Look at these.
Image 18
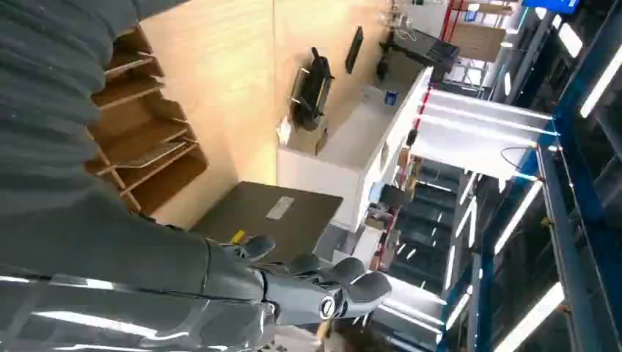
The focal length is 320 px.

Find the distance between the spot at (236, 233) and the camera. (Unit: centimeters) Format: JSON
{"result_cm": 57.3}
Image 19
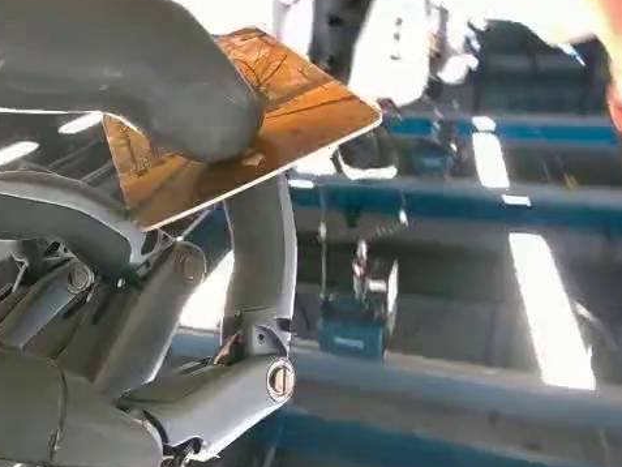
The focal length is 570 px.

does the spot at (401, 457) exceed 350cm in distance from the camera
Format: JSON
{"result": false}
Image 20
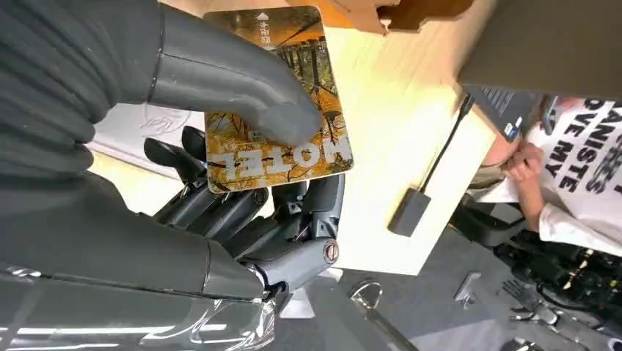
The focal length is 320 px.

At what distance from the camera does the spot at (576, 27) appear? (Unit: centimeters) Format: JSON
{"result_cm": 30.4}
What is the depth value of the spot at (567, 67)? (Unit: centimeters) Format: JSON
{"result_cm": 29.7}
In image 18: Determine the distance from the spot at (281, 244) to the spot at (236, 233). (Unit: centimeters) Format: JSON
{"result_cm": 9.6}
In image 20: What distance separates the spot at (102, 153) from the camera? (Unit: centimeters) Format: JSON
{"result_cm": 23.0}
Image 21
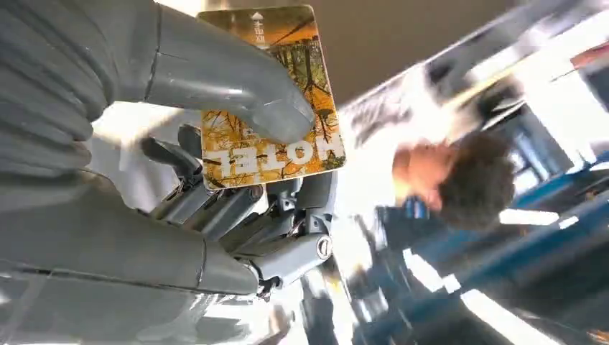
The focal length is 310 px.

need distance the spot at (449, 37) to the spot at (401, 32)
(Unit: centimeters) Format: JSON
{"result_cm": 4.3}
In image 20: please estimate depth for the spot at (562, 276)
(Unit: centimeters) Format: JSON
{"result_cm": 160.4}
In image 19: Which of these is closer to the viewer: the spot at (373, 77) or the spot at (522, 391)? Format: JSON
{"result": "spot at (373, 77)"}
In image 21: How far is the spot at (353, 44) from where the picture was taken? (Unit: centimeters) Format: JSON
{"result_cm": 29.6}
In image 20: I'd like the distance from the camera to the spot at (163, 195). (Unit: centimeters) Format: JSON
{"result_cm": 27.2}
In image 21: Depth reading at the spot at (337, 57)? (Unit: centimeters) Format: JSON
{"result_cm": 29.7}
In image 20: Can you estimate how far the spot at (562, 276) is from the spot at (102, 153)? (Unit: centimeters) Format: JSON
{"result_cm": 205.5}
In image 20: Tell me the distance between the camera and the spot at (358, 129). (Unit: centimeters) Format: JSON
{"result_cm": 36.0}
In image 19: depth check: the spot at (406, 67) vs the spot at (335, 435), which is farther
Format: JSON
{"result": "spot at (335, 435)"}
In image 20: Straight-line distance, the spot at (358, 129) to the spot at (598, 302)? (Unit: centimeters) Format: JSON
{"result_cm": 185.6}
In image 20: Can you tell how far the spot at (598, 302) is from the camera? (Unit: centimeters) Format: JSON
{"result_cm": 150.0}
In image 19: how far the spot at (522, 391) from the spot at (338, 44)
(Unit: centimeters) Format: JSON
{"result_cm": 148.0}
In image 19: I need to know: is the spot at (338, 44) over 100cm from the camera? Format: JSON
{"result": true}
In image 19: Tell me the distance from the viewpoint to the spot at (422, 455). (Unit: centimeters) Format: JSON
{"result_cm": 204.3}
